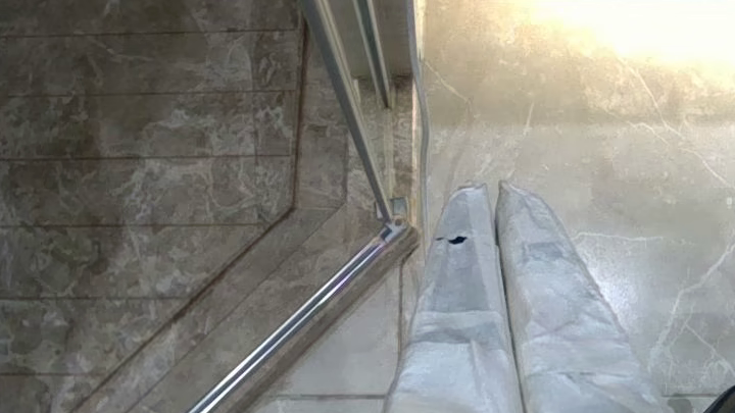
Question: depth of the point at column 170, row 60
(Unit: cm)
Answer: 61

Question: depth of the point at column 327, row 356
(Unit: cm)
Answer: 54

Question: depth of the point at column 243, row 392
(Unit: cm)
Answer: 52

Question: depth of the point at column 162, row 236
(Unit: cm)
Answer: 56

